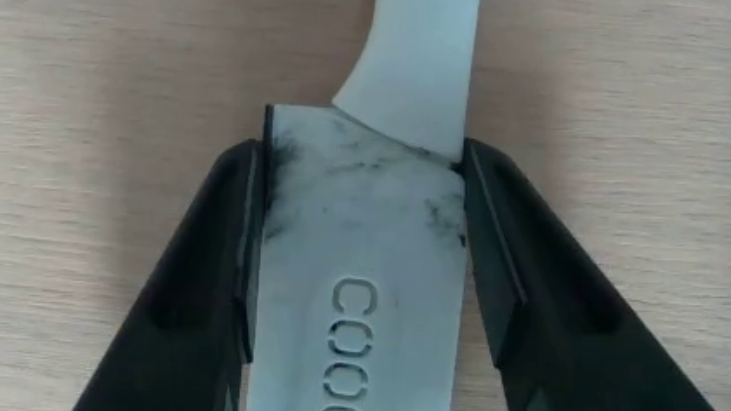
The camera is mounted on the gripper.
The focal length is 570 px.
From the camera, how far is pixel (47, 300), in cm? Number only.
14.0
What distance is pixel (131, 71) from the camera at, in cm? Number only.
13.5
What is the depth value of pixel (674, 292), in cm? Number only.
14.7
